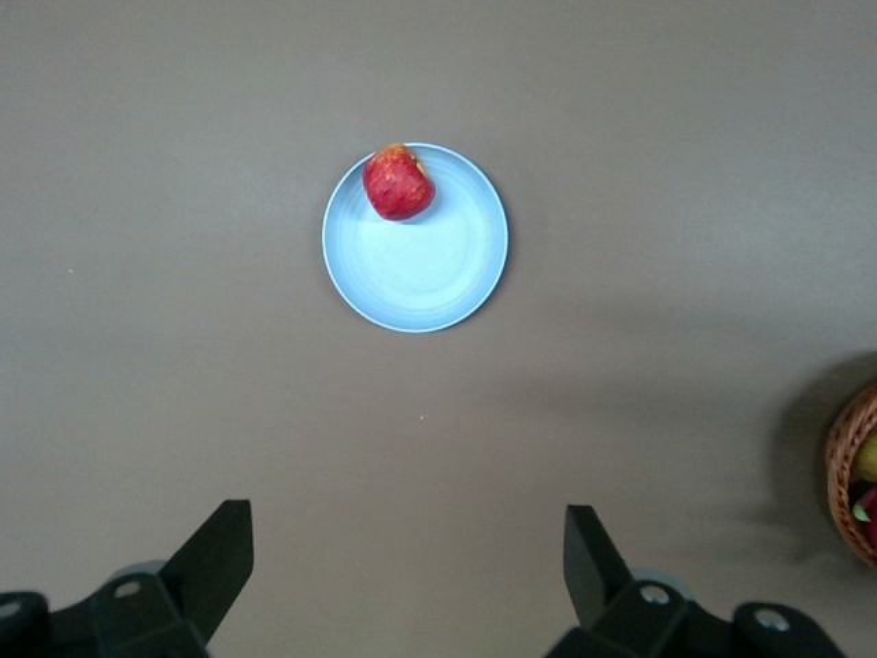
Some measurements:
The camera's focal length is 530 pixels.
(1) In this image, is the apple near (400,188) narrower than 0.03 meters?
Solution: No
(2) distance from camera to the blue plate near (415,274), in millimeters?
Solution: Roughly 585 millimeters
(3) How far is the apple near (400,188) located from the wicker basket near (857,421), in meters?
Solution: Roughly 0.500 meters
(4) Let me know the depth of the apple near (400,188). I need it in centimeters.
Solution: Roughly 50.9 centimeters
